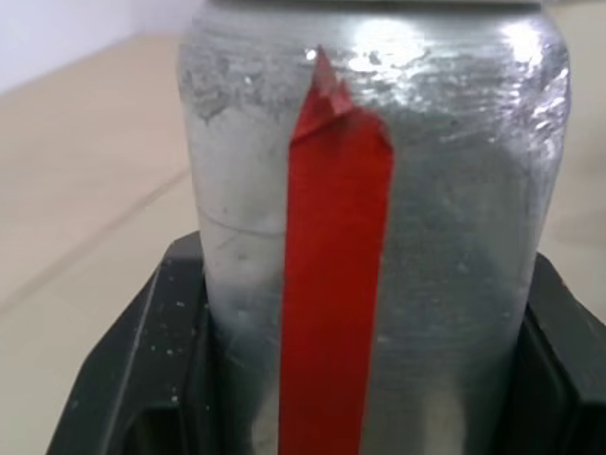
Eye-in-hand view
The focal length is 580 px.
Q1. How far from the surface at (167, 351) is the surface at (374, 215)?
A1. 2.7 centimetres

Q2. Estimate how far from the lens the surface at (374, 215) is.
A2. 5.7 centimetres

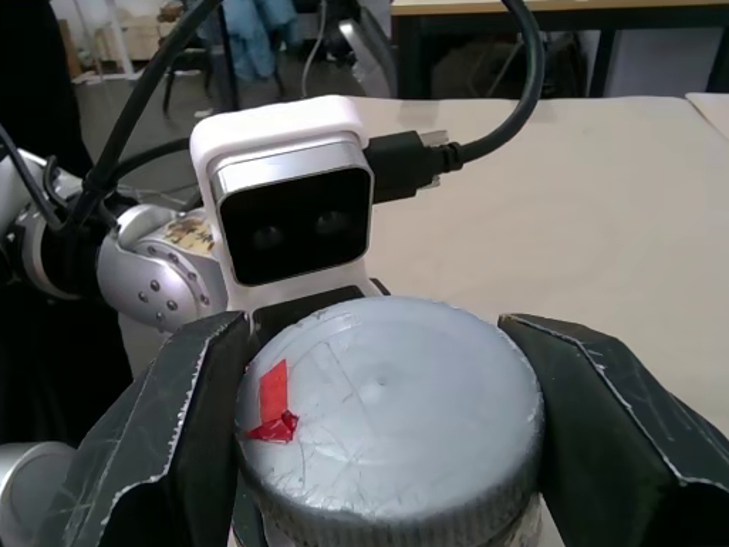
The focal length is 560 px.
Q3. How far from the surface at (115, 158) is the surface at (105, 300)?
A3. 11.3 centimetres

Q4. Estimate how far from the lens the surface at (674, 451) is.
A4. 6.3 centimetres

